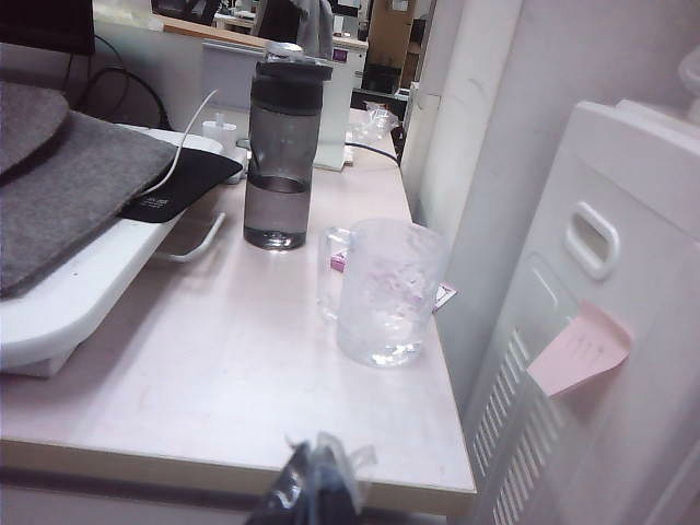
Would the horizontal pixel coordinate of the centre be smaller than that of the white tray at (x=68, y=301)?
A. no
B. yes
A
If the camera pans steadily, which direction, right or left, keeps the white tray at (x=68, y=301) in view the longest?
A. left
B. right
A
